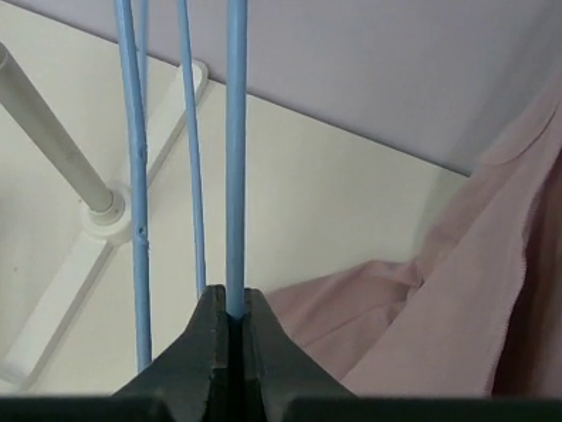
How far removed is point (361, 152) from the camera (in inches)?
22.33

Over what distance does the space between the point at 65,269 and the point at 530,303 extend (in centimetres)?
40.2

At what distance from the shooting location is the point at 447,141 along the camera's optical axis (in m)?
0.523

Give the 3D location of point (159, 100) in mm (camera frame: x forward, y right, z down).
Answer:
(601, -132, -120)

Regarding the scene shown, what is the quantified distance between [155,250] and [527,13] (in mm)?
364

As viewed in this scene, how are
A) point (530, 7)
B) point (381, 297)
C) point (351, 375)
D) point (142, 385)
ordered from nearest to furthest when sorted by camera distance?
1. point (142, 385)
2. point (530, 7)
3. point (351, 375)
4. point (381, 297)

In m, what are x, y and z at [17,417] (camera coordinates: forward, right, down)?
(0.032, -0.016, 0.012)

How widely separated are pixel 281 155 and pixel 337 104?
0.244ft

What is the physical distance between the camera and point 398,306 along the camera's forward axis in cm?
49.8

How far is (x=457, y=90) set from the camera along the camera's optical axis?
0.455m

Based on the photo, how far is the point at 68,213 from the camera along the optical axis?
551mm

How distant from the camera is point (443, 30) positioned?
40.7cm

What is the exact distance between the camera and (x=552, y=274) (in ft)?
0.784

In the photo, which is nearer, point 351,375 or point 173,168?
point 351,375

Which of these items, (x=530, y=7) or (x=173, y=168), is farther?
(x=173, y=168)

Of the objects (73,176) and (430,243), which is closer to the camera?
(73,176)

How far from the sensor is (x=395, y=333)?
407mm

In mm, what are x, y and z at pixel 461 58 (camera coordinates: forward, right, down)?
(424, 134, -112)

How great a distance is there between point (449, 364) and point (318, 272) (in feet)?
0.709

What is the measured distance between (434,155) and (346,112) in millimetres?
95

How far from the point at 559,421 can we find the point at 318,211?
51.0cm

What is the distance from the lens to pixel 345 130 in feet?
1.899

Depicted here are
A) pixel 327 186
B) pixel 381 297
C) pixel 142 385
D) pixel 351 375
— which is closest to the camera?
pixel 142 385
